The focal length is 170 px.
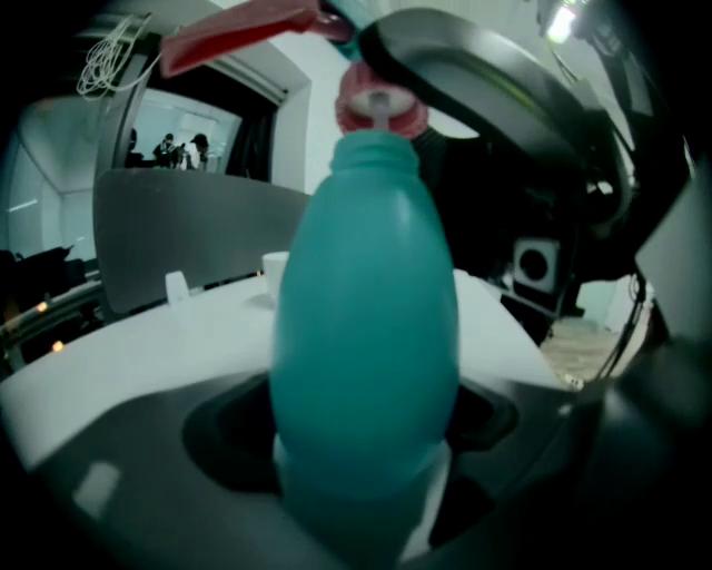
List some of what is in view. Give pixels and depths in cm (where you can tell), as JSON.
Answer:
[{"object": "red trigger", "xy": [239, 35]}, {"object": "pink collar", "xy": [377, 107]}, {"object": "teal spray bottle", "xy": [365, 322], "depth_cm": 4.7}]

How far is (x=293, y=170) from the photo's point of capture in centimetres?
74.8

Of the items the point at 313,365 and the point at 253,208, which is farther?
the point at 253,208

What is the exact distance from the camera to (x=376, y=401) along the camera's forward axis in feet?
0.14

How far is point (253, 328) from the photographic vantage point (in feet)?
0.60

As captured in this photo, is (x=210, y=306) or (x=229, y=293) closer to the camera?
(x=210, y=306)

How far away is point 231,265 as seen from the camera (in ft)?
1.09

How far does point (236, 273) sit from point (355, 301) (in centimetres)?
41.3

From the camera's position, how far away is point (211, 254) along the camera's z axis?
0.28 m

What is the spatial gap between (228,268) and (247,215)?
0.14 metres

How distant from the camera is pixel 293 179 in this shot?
0.76 metres

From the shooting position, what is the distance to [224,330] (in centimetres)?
17.2

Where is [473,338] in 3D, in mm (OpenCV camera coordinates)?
(148, 71, 185)

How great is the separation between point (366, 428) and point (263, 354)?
0.461 feet

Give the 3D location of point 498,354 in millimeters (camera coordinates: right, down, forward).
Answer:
(162, 81, 151)

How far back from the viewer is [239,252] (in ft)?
1.13

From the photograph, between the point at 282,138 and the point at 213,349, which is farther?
the point at 282,138

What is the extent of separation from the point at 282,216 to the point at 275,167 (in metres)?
0.62
